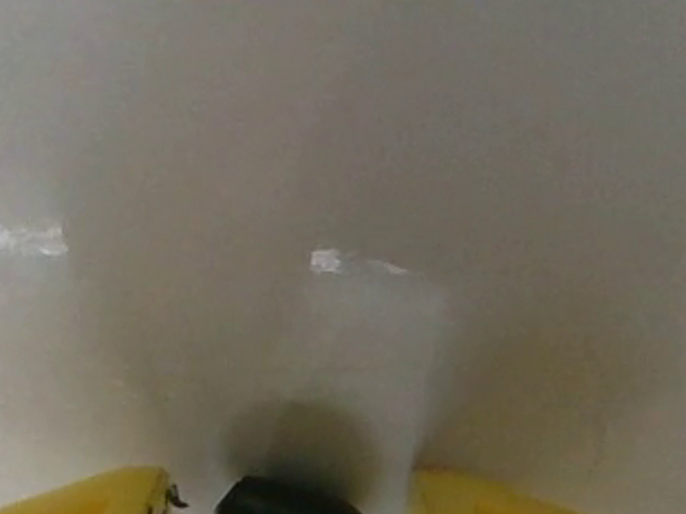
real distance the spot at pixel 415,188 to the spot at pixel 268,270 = 16 millimetres
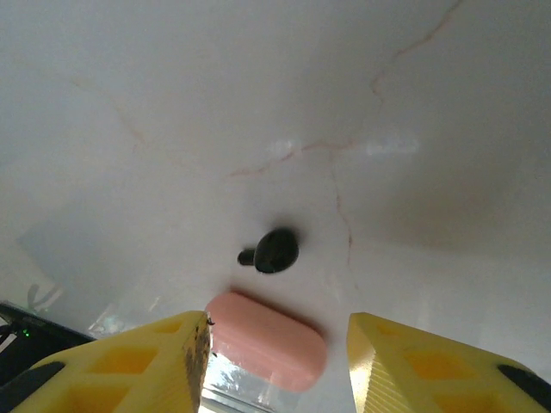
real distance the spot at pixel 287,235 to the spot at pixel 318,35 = 63 millimetres
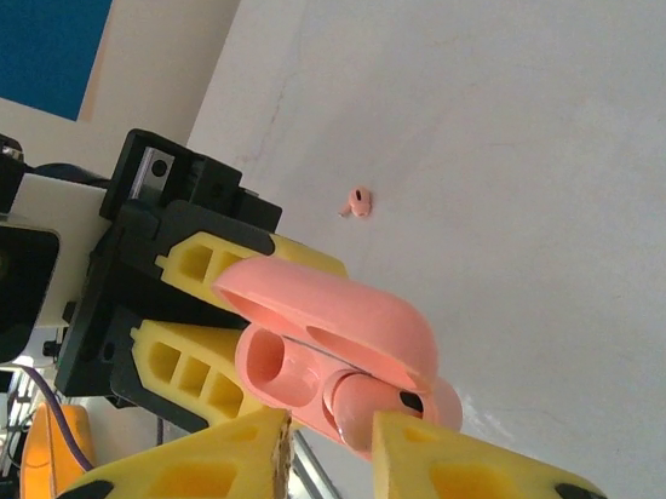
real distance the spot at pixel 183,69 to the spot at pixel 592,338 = 633 millimetres
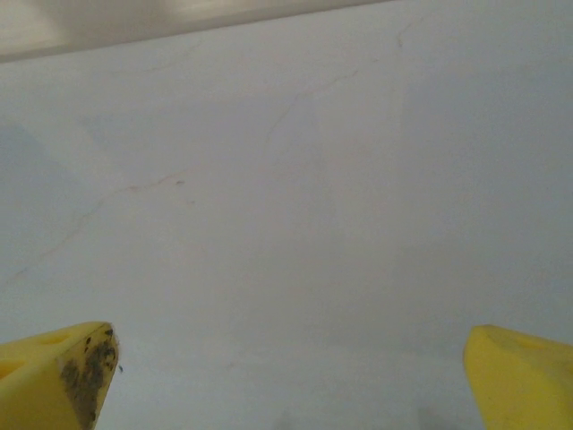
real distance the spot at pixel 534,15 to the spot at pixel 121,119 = 369 millimetres
